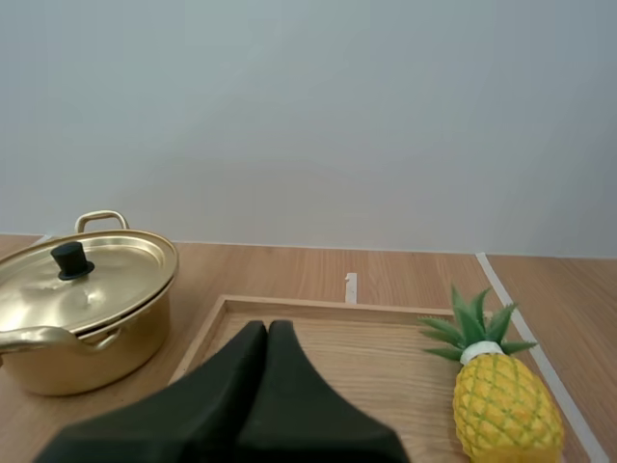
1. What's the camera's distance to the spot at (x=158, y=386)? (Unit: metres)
0.303 m.
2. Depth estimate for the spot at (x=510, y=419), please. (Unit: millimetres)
202 mm.
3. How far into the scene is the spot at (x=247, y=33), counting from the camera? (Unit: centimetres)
39.5 cm.
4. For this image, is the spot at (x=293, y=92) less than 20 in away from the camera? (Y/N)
Y.
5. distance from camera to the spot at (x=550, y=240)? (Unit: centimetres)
46.3 cm.
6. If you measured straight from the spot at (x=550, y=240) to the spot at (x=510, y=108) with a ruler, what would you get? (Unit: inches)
7.0 in.
